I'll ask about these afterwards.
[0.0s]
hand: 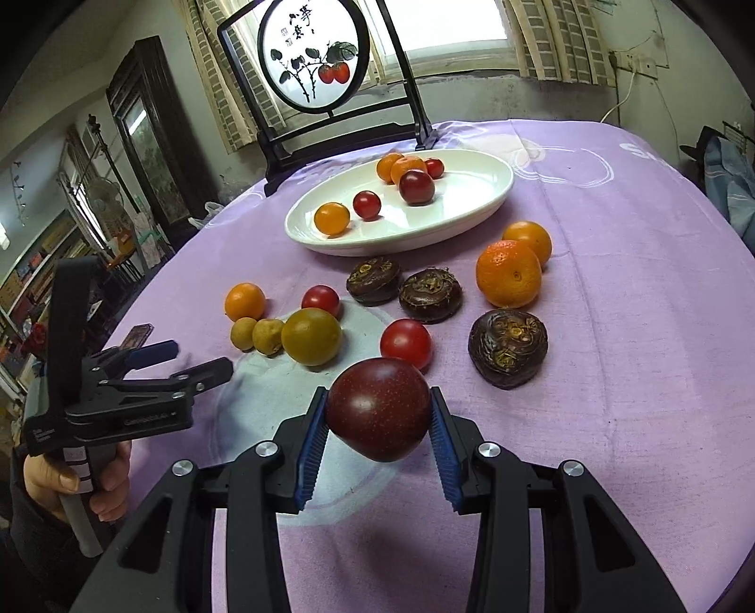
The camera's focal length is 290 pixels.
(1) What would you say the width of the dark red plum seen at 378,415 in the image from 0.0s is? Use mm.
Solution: 39 mm
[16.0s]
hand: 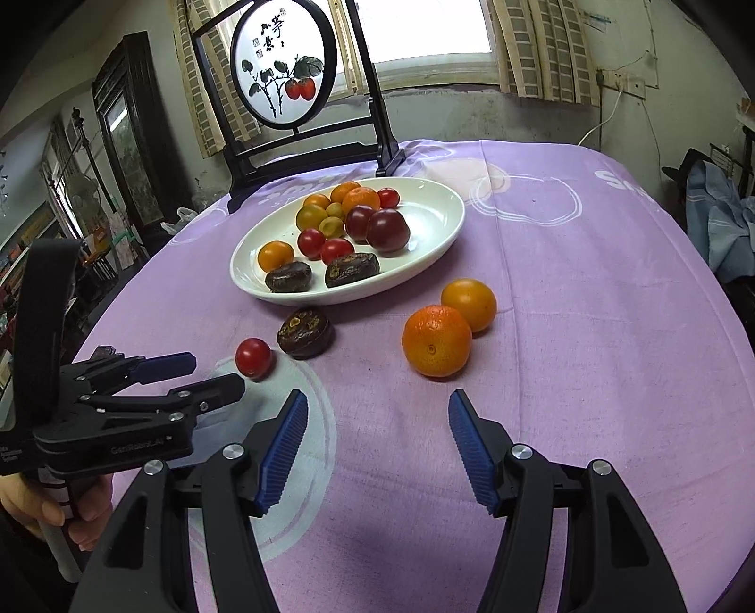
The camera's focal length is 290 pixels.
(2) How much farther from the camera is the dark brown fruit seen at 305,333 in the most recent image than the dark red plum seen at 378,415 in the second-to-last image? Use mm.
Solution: 109 mm
